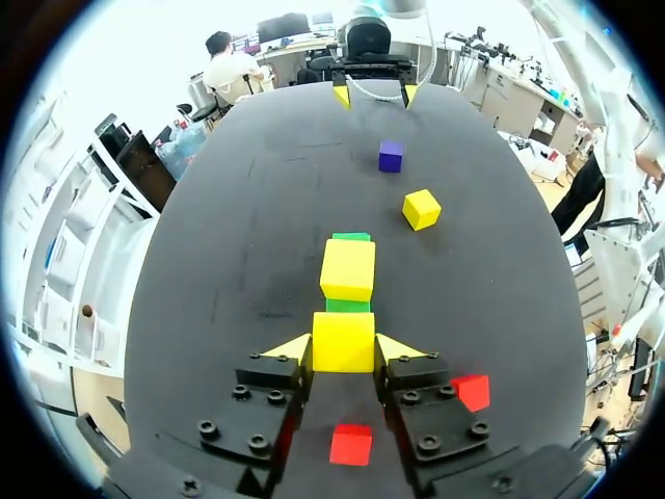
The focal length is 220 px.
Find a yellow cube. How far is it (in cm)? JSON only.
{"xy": [343, 337], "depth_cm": 9.9}
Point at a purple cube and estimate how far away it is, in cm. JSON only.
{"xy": [391, 151], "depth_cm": 26.3}
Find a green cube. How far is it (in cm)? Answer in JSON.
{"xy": [334, 306], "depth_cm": 14.0}
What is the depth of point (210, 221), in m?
0.271
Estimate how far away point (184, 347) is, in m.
0.189
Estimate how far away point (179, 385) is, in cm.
16.6
